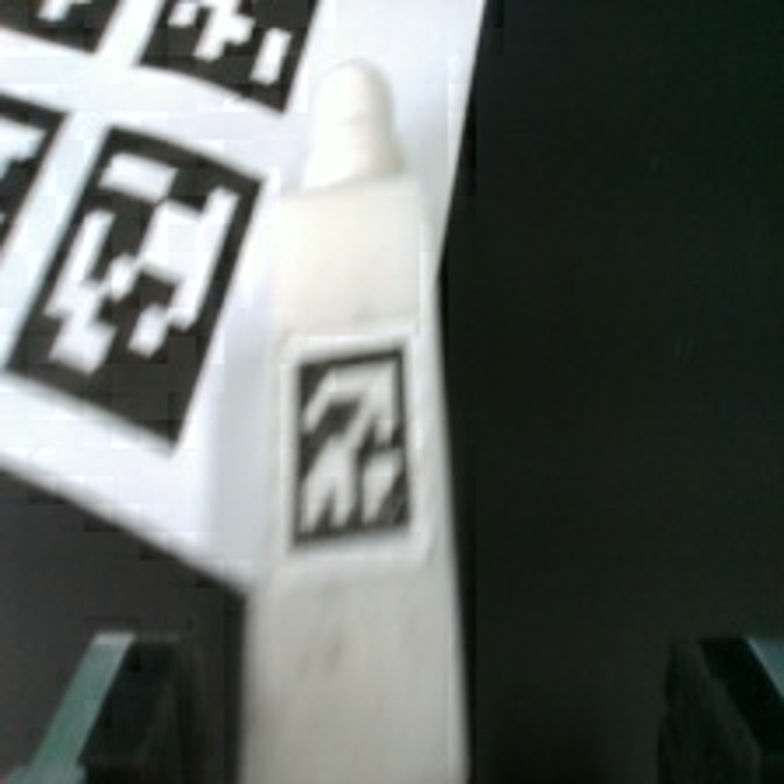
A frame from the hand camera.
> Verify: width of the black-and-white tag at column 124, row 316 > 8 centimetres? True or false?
false
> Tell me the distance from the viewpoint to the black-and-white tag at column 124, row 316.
13.8 centimetres.
